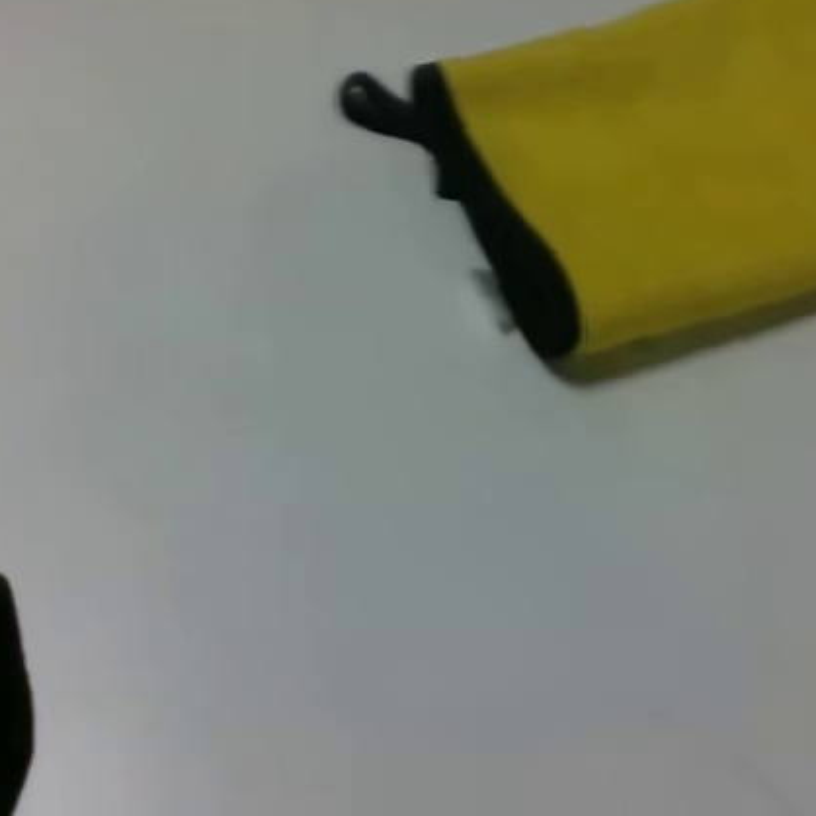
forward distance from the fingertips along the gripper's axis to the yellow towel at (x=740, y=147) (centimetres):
28
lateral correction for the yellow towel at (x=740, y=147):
right
